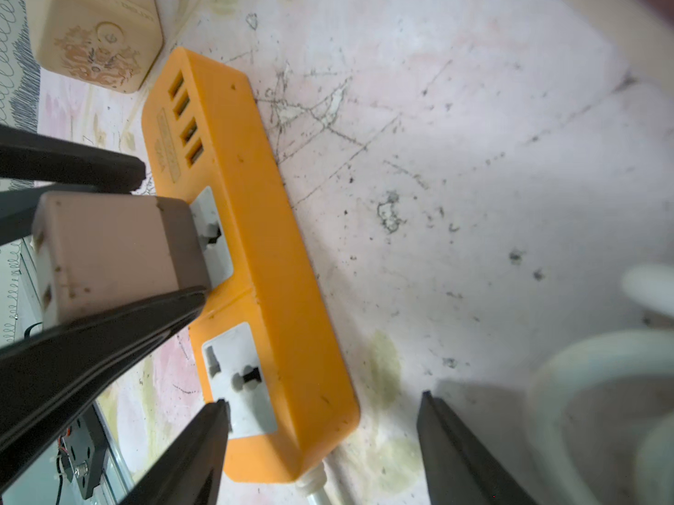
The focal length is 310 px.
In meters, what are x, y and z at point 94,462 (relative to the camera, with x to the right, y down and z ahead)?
(-0.220, 0.177, 0.272)

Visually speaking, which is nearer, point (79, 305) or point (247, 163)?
point (79, 305)

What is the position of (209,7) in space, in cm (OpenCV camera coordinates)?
(-6.9, -12.4, 15.9)

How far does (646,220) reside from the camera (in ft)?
0.235

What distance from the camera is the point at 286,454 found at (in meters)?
0.097

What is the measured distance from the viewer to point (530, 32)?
0.266 ft

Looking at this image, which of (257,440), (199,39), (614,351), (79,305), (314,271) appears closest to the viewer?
(614,351)

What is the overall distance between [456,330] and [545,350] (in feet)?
0.071

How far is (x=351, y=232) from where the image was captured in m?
0.115

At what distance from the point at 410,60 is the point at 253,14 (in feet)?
0.289

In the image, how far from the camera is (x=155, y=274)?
99mm

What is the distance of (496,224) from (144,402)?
10.25 inches

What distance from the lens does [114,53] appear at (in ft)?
0.581

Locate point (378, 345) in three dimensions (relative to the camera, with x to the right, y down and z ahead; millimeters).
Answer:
(14, 31, 111)

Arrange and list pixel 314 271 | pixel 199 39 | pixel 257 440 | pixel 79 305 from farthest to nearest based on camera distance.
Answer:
pixel 199 39
pixel 314 271
pixel 257 440
pixel 79 305

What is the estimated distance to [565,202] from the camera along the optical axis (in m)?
0.080

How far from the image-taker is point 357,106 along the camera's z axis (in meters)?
0.111

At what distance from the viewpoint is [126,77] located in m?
0.195

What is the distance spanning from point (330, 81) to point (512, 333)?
100mm

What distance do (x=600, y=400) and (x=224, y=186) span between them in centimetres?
12.1

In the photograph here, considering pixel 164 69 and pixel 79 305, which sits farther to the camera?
pixel 164 69

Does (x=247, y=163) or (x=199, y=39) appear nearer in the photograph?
(x=247, y=163)

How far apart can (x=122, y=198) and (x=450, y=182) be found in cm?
10.7
